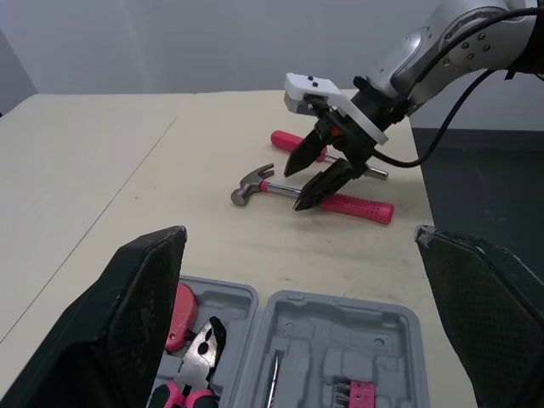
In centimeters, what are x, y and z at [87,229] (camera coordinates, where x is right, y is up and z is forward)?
(-22.3, -2.9, 39.6)

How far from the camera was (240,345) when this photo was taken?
253 millimetres

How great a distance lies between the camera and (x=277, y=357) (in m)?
0.24

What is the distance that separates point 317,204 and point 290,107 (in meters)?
0.10

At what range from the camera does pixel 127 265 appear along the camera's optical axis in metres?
0.07

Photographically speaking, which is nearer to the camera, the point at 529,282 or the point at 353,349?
the point at 529,282

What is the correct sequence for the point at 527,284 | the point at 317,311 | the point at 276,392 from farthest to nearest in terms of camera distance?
the point at 317,311 → the point at 276,392 → the point at 527,284

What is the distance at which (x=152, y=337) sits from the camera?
0.240 ft

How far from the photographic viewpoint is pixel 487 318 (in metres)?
0.07

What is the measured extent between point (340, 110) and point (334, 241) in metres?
0.13

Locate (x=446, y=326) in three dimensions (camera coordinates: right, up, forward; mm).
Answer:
(45, -32, 87)

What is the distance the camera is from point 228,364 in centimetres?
24.4

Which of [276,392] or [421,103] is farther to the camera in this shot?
[421,103]

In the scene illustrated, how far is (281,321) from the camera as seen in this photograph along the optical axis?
27.1cm

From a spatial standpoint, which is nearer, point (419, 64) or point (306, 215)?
point (419, 64)

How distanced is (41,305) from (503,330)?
37.9cm

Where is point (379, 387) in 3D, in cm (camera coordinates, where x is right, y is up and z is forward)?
(7.2, -12.4, 22.6)

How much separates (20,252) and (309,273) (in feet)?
1.08

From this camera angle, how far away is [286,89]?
0.30 meters

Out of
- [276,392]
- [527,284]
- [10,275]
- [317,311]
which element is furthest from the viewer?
[10,275]

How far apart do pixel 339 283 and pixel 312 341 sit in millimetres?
65

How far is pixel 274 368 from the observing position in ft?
0.79

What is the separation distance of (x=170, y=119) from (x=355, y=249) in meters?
0.42
